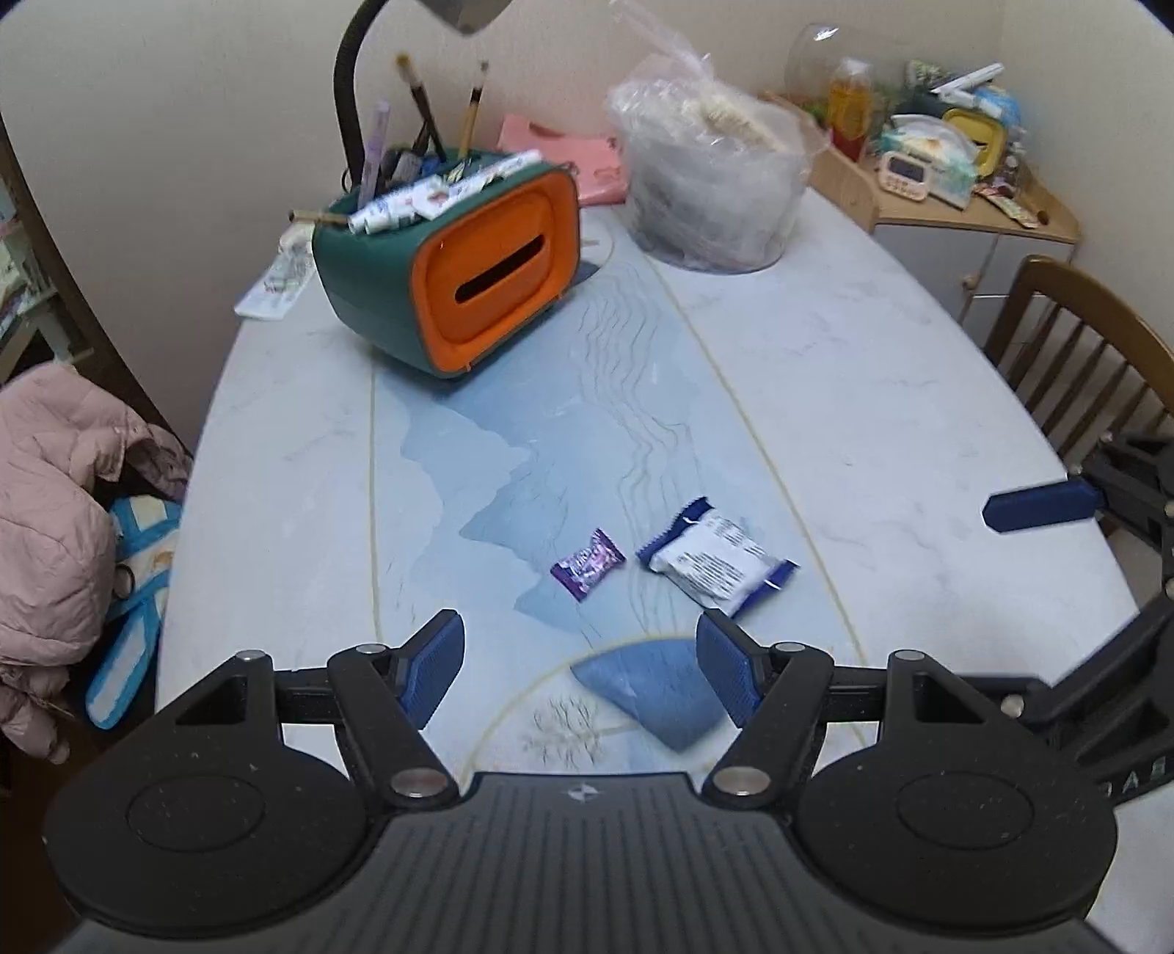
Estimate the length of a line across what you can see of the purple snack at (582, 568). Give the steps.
Real size: about 4.1 cm
Edges: (564, 585), (612, 542)
Apparent size = sqrt((612 - 564)^2 + (585 - 542)^2) = 64 px
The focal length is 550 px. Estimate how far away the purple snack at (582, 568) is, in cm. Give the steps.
Distance from the camera = focal length * real size / apparent size = 550 * 4.1 / 64 = 35.2 cm
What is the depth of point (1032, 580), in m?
0.319
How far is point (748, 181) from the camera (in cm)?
45.2
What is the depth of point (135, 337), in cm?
78.1
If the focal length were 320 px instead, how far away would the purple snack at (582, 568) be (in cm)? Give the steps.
Distance from the camera = focal length * real size / apparent size = 320 * 4.1 / 64 = 20.5 cm
